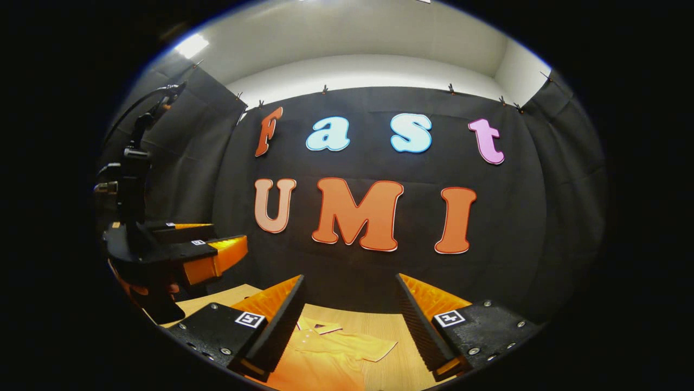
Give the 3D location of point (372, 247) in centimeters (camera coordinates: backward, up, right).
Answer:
(-66.8, -21.3, 9.7)

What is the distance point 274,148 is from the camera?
834mm

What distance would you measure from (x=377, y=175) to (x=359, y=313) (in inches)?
28.23

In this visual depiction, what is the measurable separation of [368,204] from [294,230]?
1.169 feet

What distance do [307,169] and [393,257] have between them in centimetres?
57.7

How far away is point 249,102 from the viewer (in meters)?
1.023

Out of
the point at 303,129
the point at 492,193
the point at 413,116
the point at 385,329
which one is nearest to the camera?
the point at 385,329

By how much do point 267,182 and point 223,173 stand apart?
0.315 meters

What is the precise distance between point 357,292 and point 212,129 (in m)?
1.269

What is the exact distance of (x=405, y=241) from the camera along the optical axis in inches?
25.52

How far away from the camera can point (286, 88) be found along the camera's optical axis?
1.020m

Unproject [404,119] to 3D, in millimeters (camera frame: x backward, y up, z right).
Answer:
(-732, 443, 273)

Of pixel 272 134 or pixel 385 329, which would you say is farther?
pixel 272 134

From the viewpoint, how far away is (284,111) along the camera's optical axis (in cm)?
88.1

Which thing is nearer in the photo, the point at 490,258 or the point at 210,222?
the point at 490,258

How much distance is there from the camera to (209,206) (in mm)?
722

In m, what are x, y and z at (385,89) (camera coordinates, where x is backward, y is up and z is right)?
(-0.773, 0.697, 0.208)

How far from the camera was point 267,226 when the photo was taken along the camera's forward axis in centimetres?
77.8

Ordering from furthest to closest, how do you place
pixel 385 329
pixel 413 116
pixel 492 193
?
pixel 413 116 → pixel 492 193 → pixel 385 329

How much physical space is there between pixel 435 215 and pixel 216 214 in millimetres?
1085

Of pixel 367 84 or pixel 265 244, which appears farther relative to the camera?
pixel 367 84

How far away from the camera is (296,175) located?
78.1 cm

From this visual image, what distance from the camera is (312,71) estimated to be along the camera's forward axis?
1.024 meters
